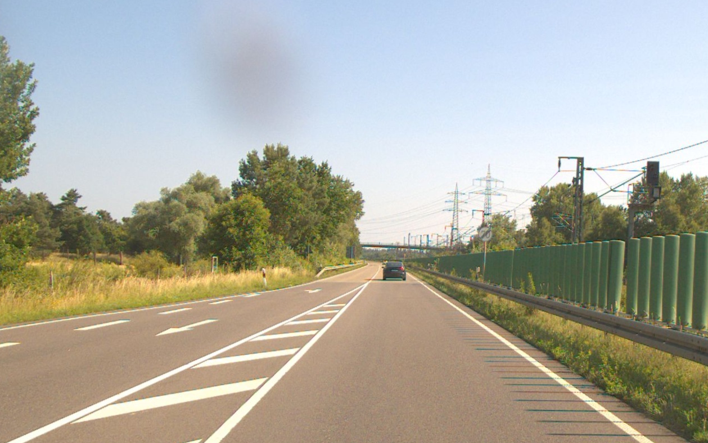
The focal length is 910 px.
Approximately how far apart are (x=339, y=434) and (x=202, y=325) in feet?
44.4

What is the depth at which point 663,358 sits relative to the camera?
477 inches

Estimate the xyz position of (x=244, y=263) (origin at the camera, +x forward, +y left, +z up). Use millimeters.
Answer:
(61443, 7328, -2664)

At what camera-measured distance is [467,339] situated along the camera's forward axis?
57.5 ft

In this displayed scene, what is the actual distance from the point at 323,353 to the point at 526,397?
17.3 feet

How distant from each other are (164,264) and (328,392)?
3099 centimetres

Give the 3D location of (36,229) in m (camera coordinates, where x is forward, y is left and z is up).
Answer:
(28.91, 9.81, -0.25)

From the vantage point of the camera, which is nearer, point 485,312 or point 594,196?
point 485,312

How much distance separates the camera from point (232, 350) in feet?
50.1

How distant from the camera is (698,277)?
11.4 metres

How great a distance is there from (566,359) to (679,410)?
4991 millimetres

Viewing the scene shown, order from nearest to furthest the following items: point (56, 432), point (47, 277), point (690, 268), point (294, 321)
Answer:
point (56, 432) < point (690, 268) < point (294, 321) < point (47, 277)

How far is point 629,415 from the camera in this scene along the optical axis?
351 inches

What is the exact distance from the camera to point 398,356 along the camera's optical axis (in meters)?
14.4

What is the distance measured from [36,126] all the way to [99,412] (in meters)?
19.5

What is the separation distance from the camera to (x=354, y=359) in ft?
45.5

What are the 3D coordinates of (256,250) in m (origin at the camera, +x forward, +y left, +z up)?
(59.90, 6.38, -1.83)

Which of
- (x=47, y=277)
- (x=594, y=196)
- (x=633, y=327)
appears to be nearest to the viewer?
(x=633, y=327)

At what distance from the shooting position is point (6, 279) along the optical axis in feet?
85.6

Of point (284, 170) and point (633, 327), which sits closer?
point (633, 327)

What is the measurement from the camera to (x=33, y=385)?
36.3ft

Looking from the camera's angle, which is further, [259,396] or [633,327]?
[633,327]

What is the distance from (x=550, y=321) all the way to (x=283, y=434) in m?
13.9
